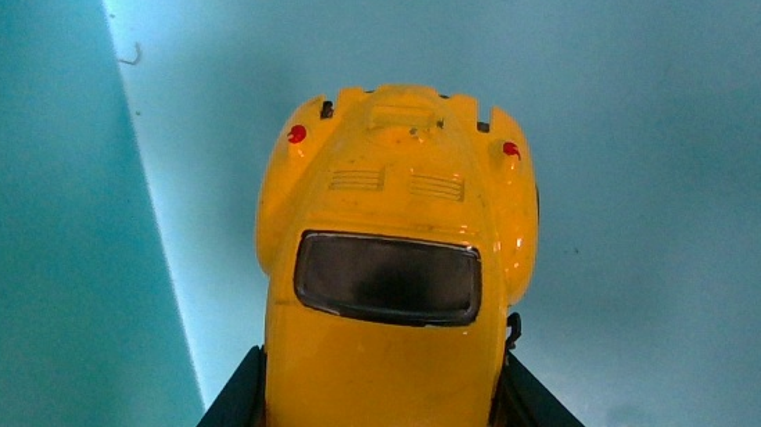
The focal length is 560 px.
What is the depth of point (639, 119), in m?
0.123
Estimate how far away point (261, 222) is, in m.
0.094
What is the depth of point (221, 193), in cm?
15.1
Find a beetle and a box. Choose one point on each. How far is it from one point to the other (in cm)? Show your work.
Beetle: pixel (384, 309), depth ≈ 7.8 cm
Box: pixel (650, 104), depth ≈ 12.2 cm
Difference across the image ≈ 7.6 cm
Depth difference = 12.2 - 7.8 = 4.4 cm
Total distance = √(difference across the image² + depth difference²) = √(7.6² + 4.4²) = 8.8 cm
